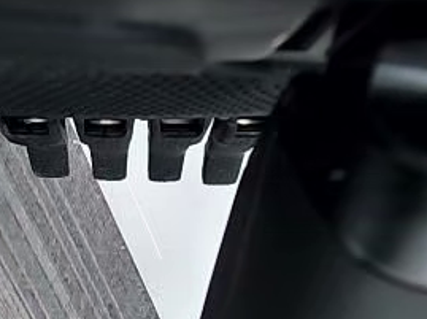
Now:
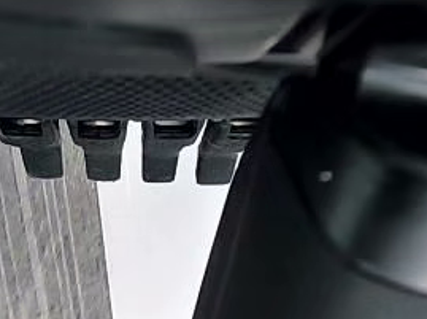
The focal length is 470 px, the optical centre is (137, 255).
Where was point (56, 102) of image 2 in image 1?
on the gripper
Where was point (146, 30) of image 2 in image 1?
on the gripper
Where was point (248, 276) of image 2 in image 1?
on the gripper
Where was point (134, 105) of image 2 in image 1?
on the gripper
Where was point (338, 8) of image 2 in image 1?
on the gripper
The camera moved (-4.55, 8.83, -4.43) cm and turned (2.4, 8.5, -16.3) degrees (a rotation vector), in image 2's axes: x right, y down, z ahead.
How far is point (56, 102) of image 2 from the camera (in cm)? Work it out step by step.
In image 1: it moves with the camera, so can't triangulate
Depth: about 8.4 cm
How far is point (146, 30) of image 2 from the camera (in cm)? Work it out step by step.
In image 1: it moves with the camera, so can't triangulate
Depth: about 5.3 cm
